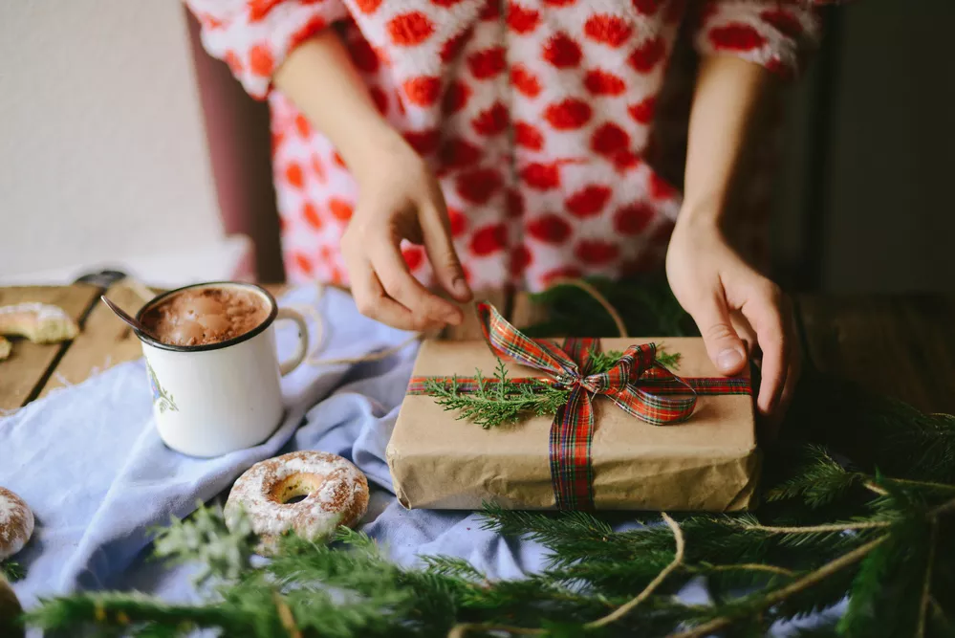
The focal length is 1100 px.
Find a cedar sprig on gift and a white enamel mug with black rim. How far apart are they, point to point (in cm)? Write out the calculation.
Cedar sprig on gift: at (516, 394), depth ≈ 65.4 cm
White enamel mug with black rim: at (220, 382), depth ≈ 66.1 cm
Offset in the image plane ≈ 17.9 cm
Depth offset = 66.1 − 65.4 = 0.7 cm
Total distance = √(offset in the image plane² + depth offset²) = √(17.9² + 0.7²) = 17.9 cm
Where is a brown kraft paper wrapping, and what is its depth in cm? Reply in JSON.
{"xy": [616, 450], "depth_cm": 60.8}
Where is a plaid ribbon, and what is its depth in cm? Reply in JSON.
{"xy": [577, 412], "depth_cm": 63.5}
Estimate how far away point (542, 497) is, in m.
0.626
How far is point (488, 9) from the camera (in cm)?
79.3
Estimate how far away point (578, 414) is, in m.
0.634
